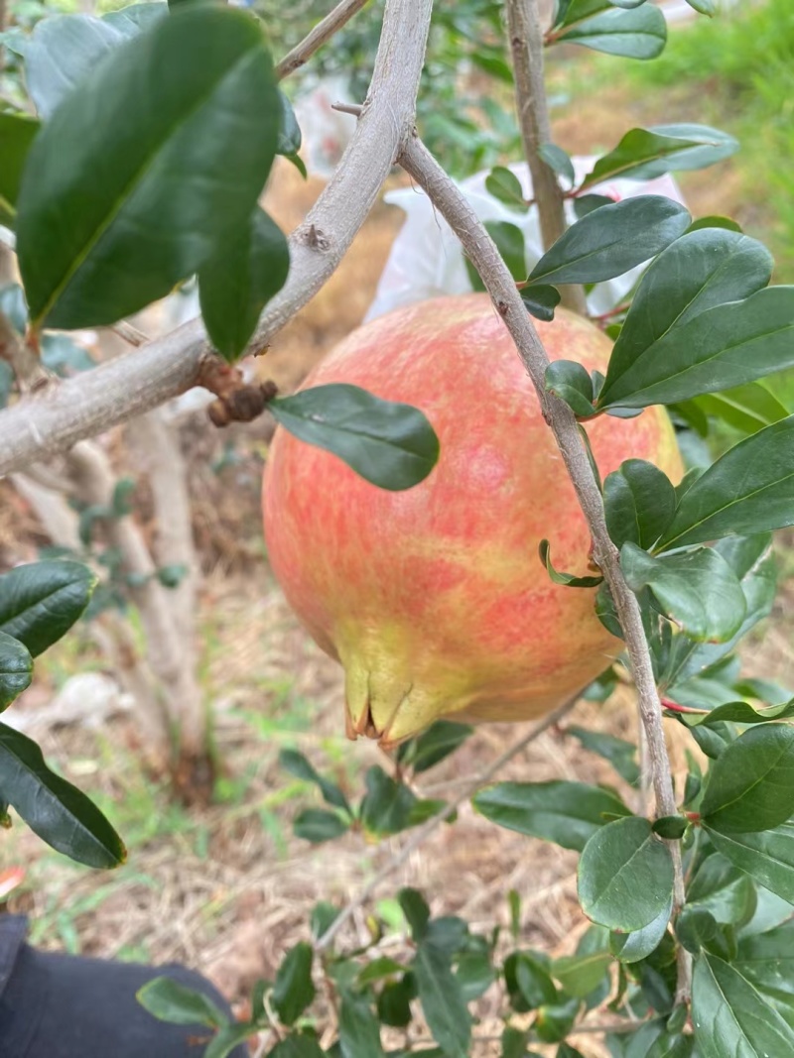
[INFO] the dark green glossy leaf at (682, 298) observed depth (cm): 25.6
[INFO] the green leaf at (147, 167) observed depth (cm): 18.1
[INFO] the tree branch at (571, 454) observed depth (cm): 24.9
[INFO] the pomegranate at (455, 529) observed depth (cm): 28.4
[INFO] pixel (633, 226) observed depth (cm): 27.8
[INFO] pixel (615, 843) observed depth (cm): 25.9
